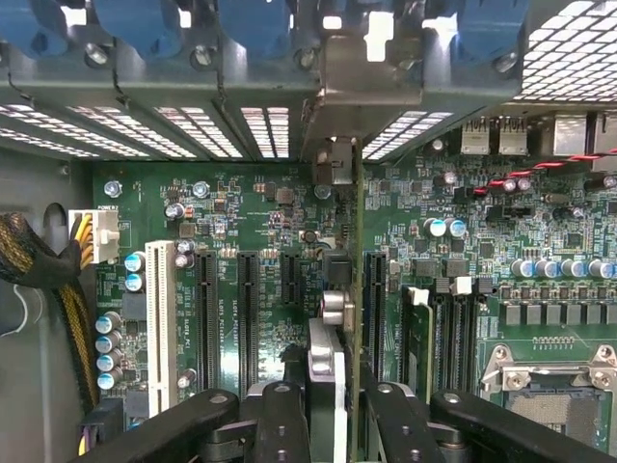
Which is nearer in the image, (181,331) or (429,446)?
(429,446)

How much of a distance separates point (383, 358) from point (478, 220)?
0.085 m

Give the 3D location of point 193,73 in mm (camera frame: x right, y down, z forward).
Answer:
(-23, -33, 77)

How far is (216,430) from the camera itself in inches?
3.52

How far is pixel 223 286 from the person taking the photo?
0.190 meters

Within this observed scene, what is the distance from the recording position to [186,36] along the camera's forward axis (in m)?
0.074

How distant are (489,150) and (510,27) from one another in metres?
0.119

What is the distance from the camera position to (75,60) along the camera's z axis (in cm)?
7.5

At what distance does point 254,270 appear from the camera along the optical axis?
187mm

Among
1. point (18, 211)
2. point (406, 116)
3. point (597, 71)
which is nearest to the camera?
point (406, 116)

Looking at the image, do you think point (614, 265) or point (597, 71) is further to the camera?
point (614, 265)

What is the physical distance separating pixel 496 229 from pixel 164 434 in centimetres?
17.6

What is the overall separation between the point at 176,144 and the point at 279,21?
0.087 m

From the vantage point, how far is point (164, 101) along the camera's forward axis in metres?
0.086

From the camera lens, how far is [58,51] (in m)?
0.072

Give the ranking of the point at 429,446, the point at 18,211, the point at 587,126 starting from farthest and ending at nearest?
the point at 587,126, the point at 18,211, the point at 429,446

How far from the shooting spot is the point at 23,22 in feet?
0.210

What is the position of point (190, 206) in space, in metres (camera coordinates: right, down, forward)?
(-0.058, -0.014, 0.187)

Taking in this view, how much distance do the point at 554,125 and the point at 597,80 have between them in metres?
0.036

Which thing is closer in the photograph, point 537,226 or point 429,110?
point 429,110

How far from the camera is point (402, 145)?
0.460 ft

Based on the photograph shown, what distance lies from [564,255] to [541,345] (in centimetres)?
4.9

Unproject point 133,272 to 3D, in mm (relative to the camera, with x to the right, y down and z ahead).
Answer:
(-85, 18, 184)
